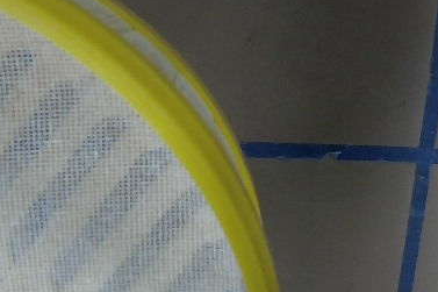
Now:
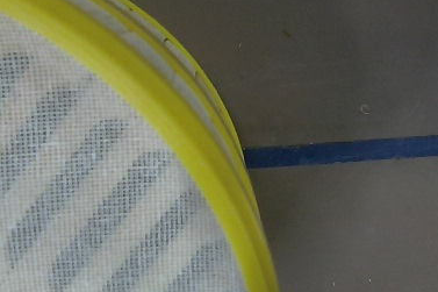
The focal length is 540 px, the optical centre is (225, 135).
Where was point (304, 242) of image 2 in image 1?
out of view
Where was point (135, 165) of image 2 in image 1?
moved
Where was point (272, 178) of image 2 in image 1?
out of view
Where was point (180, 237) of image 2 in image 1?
moved
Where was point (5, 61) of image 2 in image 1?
moved
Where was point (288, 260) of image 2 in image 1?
out of view
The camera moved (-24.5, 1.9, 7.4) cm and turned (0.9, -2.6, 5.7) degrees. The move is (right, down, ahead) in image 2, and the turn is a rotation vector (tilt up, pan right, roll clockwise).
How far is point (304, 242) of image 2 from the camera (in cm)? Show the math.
In image 1: out of view, so can't triangulate
Depth by eye ≈ 25.9 cm
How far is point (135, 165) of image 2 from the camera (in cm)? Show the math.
In image 1: it moved, so can't triangulate
Depth by eye ≈ 15.5 cm
